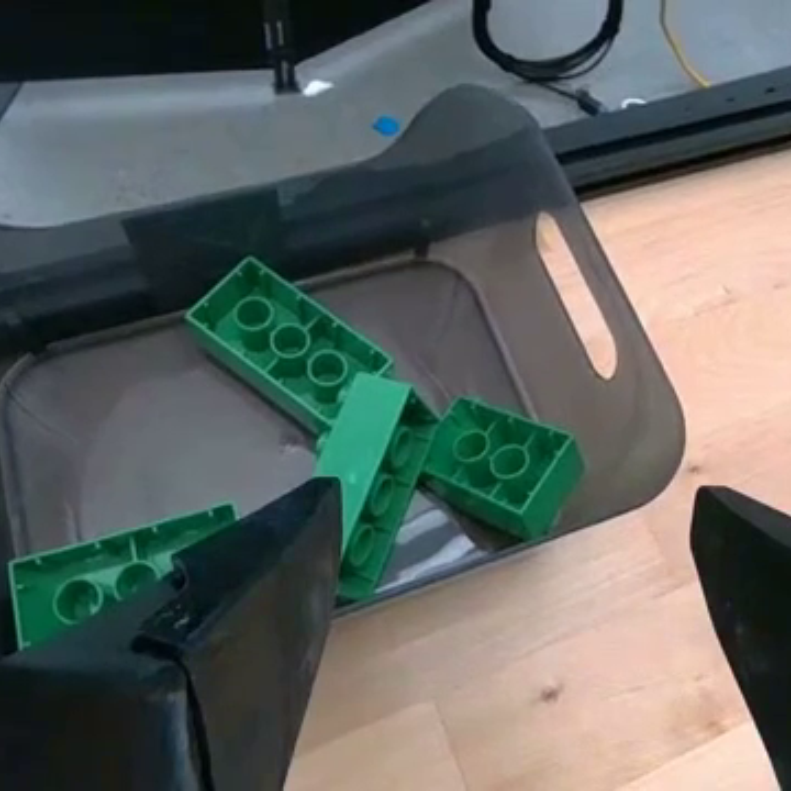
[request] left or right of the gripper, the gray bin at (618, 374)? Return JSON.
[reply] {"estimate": "right"}
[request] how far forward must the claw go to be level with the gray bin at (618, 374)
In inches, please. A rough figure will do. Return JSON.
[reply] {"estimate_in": 4}
